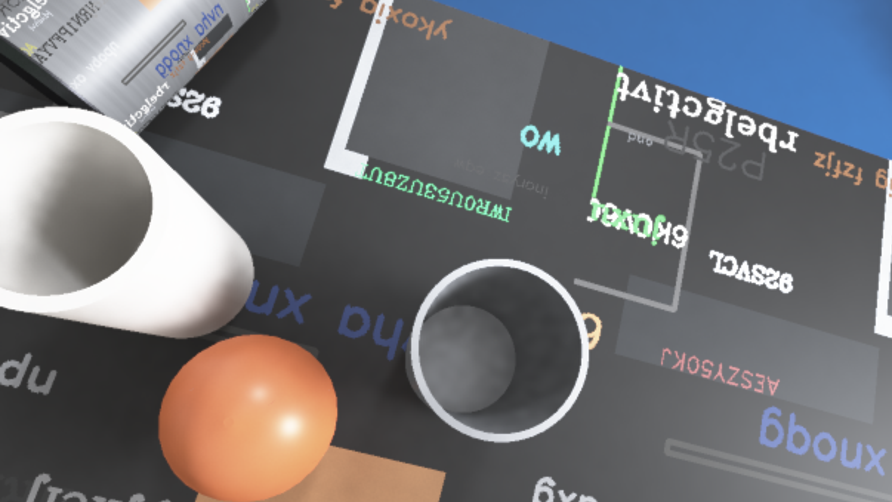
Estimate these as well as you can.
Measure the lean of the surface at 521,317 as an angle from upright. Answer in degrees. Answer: 1 degree
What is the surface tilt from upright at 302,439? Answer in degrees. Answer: 41 degrees
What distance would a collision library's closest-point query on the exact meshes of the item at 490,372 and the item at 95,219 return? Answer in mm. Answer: 79 mm
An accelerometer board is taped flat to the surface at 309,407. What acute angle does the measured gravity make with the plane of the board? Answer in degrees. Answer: 39 degrees
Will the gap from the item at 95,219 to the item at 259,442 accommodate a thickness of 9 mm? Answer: yes
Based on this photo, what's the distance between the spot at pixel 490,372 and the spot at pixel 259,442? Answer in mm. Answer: 113 mm
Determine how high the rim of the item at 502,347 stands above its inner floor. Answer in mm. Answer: 87 mm
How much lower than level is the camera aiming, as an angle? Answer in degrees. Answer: 74 degrees
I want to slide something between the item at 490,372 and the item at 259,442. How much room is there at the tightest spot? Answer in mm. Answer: 32 mm
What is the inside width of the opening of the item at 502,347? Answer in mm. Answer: 56 mm
